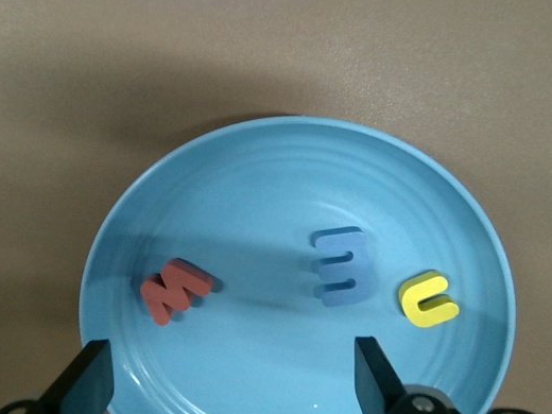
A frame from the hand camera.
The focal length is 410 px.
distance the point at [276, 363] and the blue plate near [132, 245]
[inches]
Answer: around 3.8 in
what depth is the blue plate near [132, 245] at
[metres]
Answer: around 0.192 m
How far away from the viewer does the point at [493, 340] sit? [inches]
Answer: around 7.7 in
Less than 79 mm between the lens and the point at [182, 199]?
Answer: no
